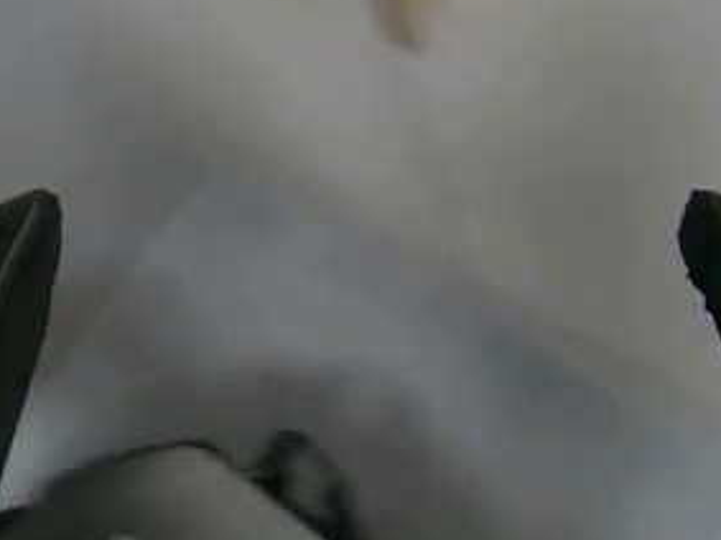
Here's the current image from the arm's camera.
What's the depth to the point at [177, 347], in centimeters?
98.8
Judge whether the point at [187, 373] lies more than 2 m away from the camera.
No.
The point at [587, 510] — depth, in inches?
32.3
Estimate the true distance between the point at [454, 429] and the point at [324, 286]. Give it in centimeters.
22.6
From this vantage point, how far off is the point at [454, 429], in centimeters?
87.8
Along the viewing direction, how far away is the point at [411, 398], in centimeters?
90.2
